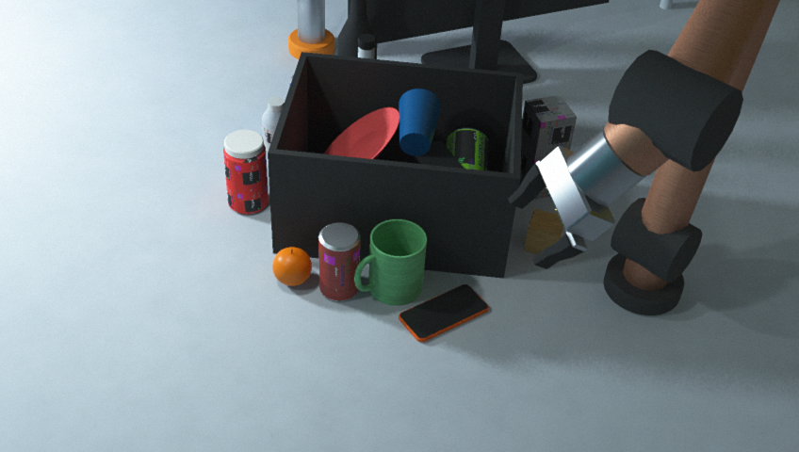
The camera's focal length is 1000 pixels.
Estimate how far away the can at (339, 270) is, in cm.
169.2
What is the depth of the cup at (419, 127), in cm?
178.8
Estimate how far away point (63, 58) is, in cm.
213.6
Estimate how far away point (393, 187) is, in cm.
159.4
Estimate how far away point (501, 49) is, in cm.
222.8
